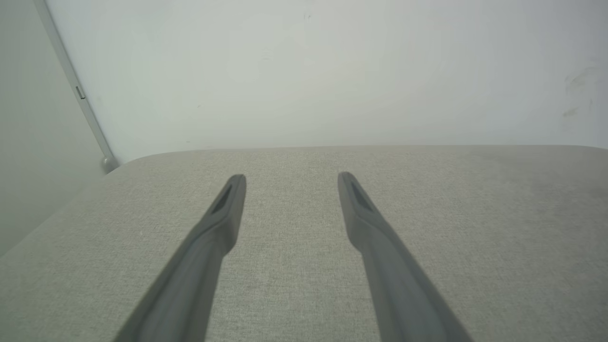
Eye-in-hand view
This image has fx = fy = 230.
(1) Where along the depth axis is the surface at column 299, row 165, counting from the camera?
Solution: approx. 16.5 inches
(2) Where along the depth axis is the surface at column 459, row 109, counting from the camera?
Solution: approx. 25.6 inches
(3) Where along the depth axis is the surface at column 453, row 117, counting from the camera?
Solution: approx. 26.1 inches
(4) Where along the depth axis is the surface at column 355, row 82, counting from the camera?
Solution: approx. 24.8 inches
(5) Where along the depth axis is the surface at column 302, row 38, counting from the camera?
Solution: approx. 22.9 inches
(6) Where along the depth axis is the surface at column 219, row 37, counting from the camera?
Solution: approx. 23.1 inches
